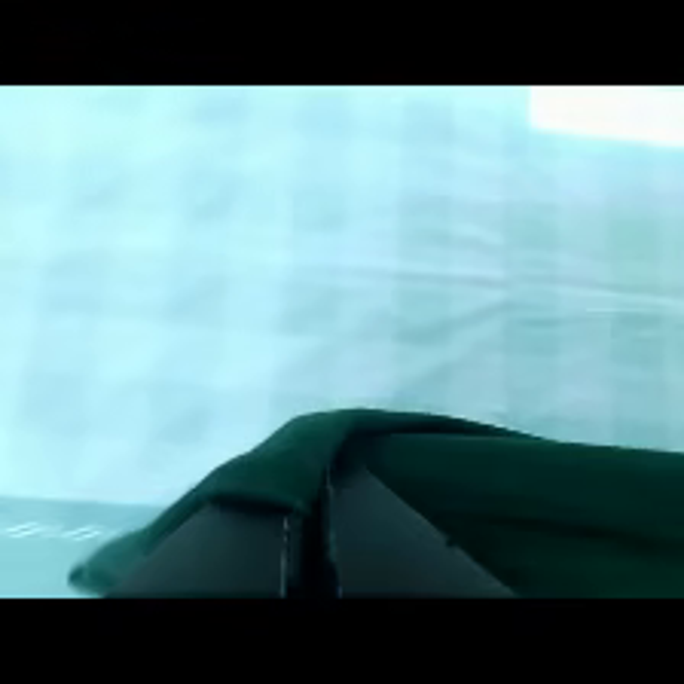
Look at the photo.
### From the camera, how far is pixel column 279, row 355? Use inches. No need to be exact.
19 in.

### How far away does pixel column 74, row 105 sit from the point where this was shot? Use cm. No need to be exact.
50 cm.

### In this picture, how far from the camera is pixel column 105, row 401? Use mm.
456 mm.

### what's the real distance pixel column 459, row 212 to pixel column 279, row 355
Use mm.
164 mm.

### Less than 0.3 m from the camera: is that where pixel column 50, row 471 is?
No.

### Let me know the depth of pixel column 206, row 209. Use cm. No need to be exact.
50 cm.

